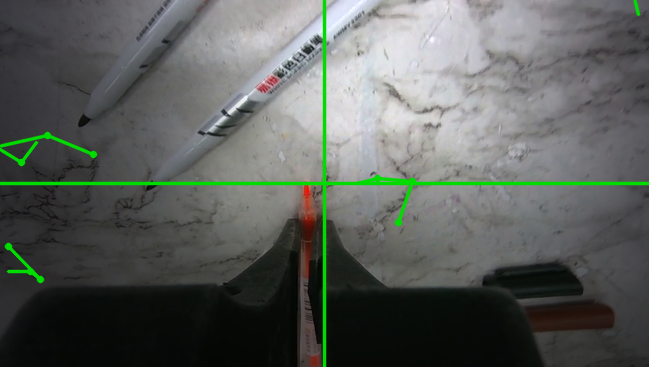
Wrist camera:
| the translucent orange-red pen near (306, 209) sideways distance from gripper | 0.2 cm left |
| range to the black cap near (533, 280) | 15.3 cm |
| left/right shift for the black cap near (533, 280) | 10.3 cm right |
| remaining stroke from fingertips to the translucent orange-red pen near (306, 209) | 0.6 cm |
